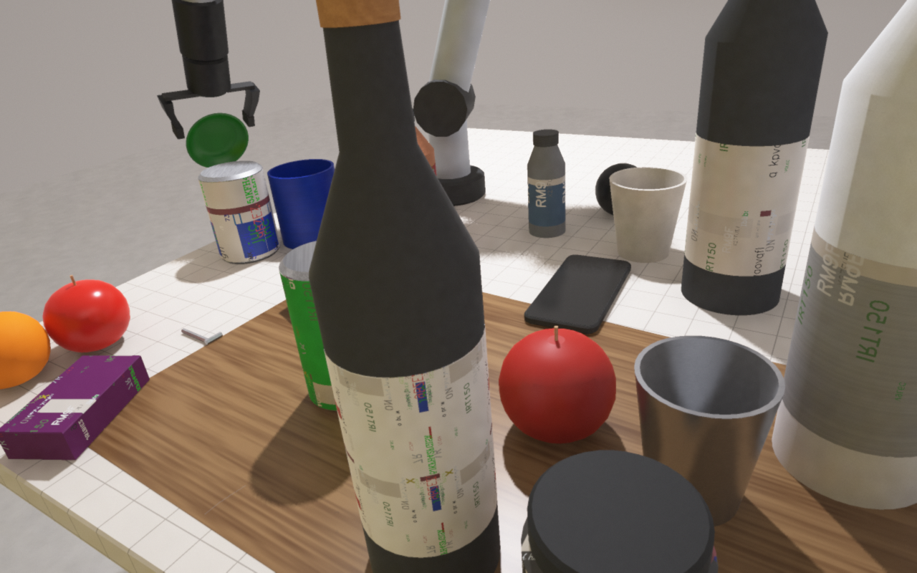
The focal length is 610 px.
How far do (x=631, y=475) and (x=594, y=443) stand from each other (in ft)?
0.582

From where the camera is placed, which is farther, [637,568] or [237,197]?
[237,197]

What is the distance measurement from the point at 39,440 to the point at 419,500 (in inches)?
12.88

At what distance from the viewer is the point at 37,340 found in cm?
54.0

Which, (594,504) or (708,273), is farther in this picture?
(708,273)

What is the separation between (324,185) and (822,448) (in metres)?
0.585

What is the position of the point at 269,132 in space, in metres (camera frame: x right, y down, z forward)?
(-1.566, -1.275, 5.103)

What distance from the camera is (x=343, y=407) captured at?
0.281 m

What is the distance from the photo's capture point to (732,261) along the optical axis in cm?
53.6

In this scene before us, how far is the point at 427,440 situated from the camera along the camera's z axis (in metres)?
0.273

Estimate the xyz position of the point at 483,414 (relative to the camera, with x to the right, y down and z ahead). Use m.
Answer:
(0.012, 0.061, 0.293)

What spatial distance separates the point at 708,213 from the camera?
533 mm

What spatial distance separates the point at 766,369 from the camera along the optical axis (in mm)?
343

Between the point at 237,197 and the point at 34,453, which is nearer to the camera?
the point at 34,453

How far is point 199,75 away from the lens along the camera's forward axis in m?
0.837

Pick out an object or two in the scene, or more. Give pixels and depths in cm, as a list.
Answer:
- hex key [202,337]: 59.0 cm

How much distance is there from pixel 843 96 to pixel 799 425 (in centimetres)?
19.1

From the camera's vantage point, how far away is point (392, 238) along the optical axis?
0.239 meters
